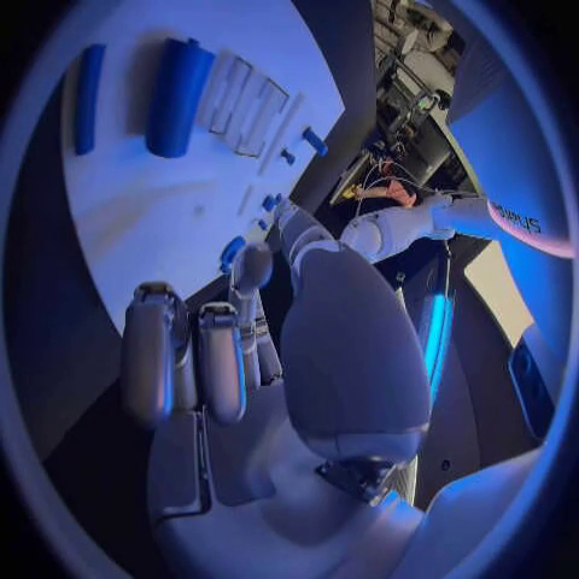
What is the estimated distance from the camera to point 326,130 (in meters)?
0.261

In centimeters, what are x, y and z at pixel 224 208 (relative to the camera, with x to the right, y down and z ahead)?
(-8.9, -9.5, 21.7)

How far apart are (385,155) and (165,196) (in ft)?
2.498

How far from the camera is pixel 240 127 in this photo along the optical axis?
0.118 metres

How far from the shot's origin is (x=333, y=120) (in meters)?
0.247

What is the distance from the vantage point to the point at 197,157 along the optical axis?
4.82 inches

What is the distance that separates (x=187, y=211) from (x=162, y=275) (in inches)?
3.38

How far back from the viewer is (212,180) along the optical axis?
161mm

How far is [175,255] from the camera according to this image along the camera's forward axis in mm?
189

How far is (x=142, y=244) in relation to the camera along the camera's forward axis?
129 mm

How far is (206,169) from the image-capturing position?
142 millimetres

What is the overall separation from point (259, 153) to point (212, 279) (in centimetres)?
26.3

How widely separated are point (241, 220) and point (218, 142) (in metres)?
0.153

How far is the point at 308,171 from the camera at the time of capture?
0.354 m

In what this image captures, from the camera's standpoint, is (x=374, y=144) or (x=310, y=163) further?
(x=374, y=144)

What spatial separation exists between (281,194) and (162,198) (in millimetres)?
250

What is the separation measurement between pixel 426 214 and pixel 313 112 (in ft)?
1.438

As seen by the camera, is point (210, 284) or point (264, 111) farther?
point (210, 284)

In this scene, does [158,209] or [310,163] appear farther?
[310,163]

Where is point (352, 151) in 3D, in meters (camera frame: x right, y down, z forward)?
(0.247, -0.402, 0.480)

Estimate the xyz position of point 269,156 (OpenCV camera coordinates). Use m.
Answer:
(-0.022, -0.152, 0.202)

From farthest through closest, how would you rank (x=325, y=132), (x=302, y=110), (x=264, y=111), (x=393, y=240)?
(x=393, y=240) → (x=325, y=132) → (x=302, y=110) → (x=264, y=111)

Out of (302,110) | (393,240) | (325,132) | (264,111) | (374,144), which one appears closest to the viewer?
(264,111)
